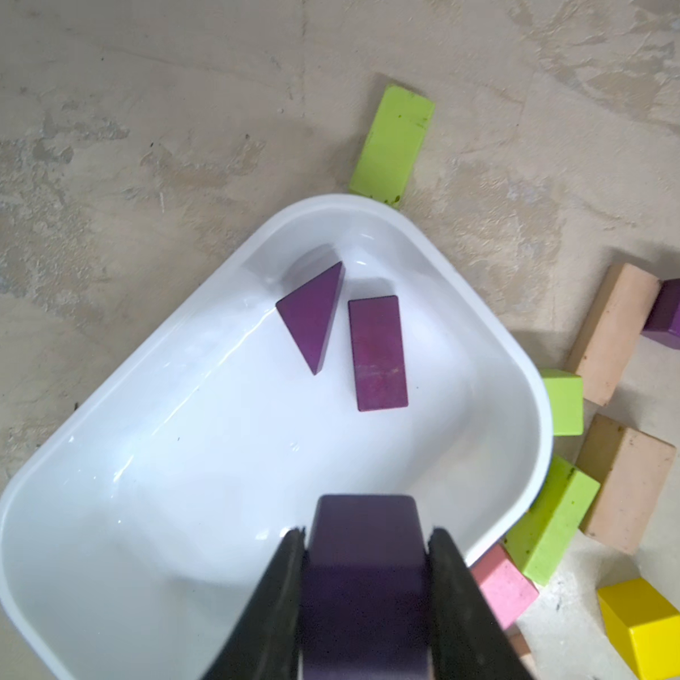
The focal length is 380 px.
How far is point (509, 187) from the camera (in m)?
0.221
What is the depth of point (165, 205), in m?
0.226
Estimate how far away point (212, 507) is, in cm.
22.7
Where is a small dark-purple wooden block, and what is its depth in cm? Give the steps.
Location: (372, 313)
Edge pixels: (372, 298), (383, 408)
Size in pixels = sqrt((383 - 372)^2 + (408 - 298)^2) = 111 px
Physical size ≈ 5.7 cm
Distance from the camera = focal length * physical size / size in pixels = 380 * 5.7 / 111 = 19.5 cm
